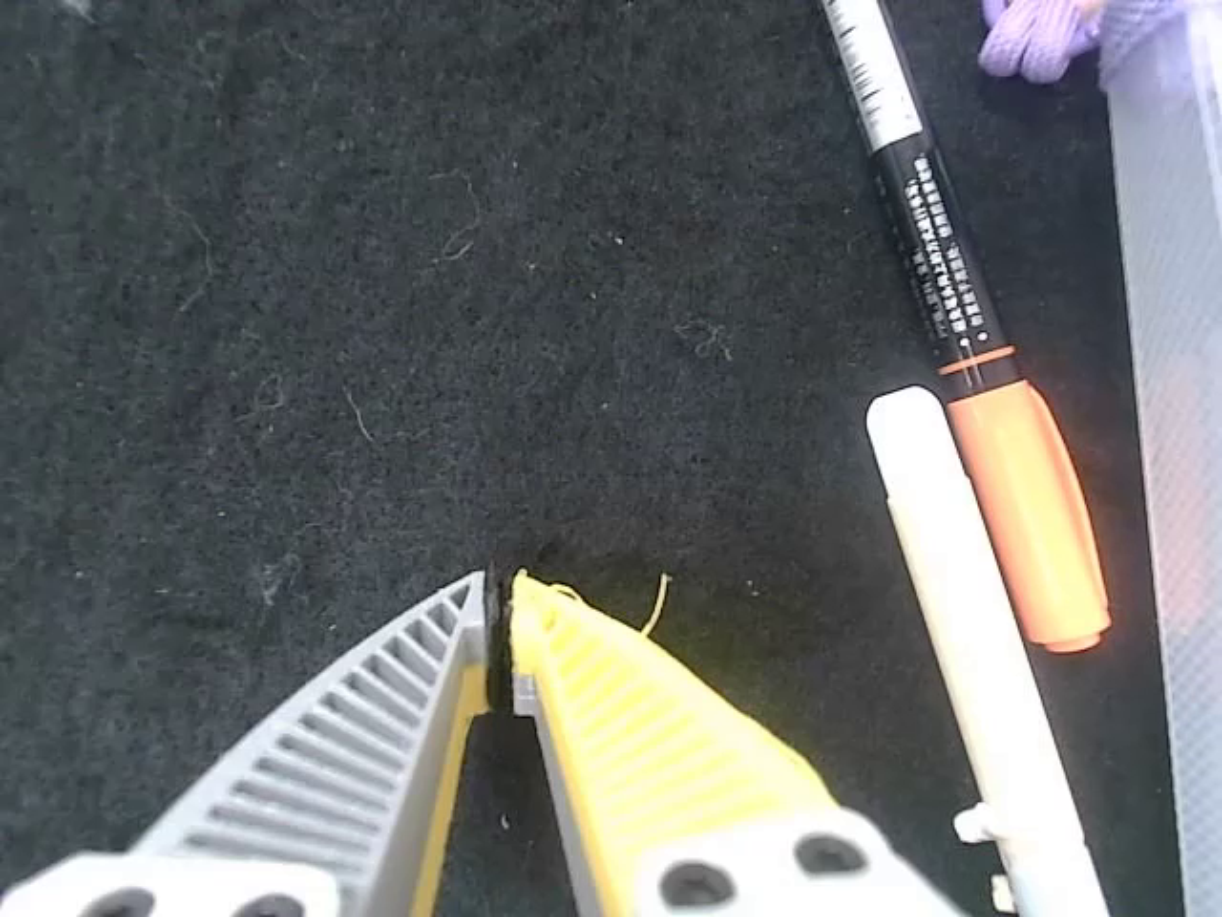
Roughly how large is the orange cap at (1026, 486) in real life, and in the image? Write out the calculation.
Actual size ≈ 4.2 cm
Edge pixels: (993, 390), (1082, 648)
Size in pixels = √((1082 − 993)² + (648 − 390)²) = 273 px
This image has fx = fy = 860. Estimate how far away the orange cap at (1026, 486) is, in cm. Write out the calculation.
Depth = focal length × actual size / size in pixels = 860 × 4.2 / 273 = 13.2 cm
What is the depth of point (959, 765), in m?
0.138
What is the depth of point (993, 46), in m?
0.147
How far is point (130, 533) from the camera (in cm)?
13.6
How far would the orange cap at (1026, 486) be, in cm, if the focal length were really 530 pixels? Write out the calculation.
Depth = focal length × actual size / size in pixels = 530 × 4.2 / 273 = 8.2 cm
